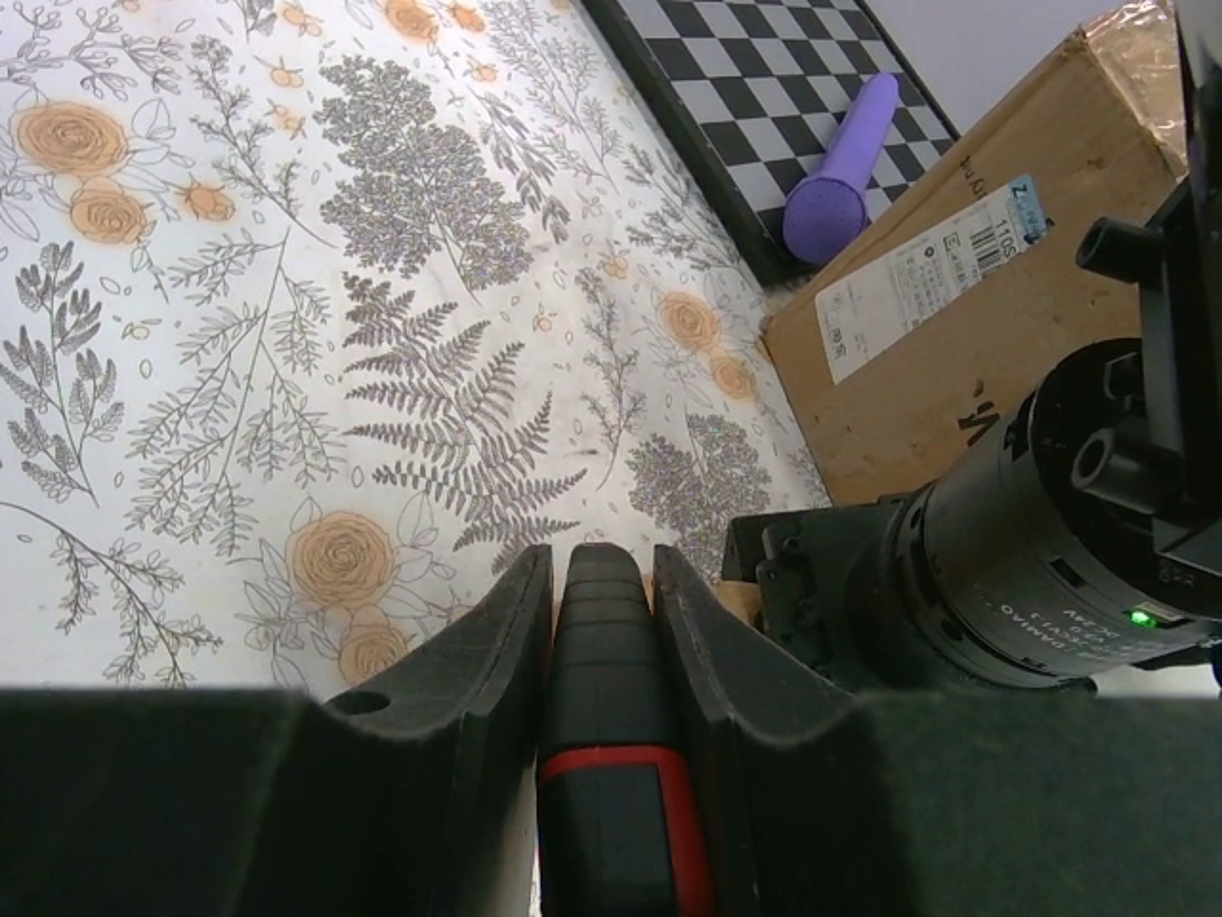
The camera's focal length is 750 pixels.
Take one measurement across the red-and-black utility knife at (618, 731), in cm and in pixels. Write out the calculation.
Physical size ≈ 1.7 cm
Edges: (540, 735), (678, 729)
Size in the image = √((678 − 540)² + (735 − 729)²) = 138 px
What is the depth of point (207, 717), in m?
0.033
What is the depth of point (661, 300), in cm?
43.1
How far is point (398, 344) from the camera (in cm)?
34.5
